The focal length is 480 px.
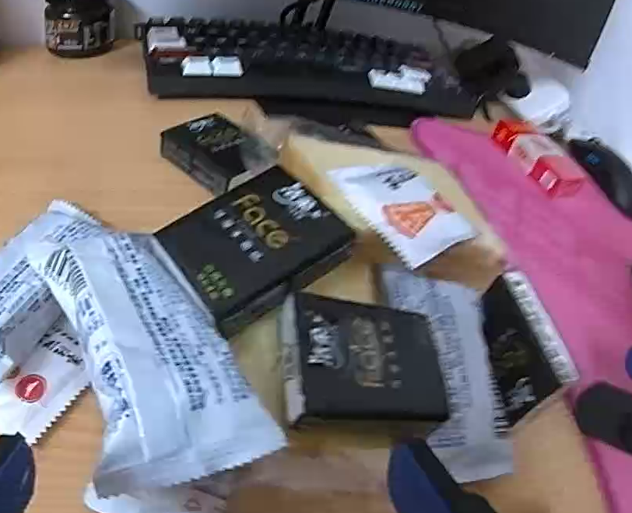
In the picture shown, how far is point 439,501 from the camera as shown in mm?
87

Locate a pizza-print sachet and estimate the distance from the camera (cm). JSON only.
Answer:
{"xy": [409, 216], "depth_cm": 22.8}

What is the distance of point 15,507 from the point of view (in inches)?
3.08

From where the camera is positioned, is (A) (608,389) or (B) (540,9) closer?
(A) (608,389)

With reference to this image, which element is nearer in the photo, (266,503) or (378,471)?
(266,503)

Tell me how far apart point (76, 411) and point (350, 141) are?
0.676 feet

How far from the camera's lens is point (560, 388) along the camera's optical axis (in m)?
0.179

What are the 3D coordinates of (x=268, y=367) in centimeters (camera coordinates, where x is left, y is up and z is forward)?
(1.7, -4.1, 17.2)

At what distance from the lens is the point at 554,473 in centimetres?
20.8

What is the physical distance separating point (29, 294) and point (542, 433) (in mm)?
255

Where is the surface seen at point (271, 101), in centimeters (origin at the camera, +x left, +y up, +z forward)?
(3.2, 12.6, 37.3)

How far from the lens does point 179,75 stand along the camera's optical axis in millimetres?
338

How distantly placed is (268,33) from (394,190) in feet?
0.836

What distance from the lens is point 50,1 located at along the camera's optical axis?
335mm

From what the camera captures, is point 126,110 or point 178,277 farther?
point 126,110

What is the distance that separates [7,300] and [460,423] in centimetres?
19.3

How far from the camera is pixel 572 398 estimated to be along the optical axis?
0.795 ft

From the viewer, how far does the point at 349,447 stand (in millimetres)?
181
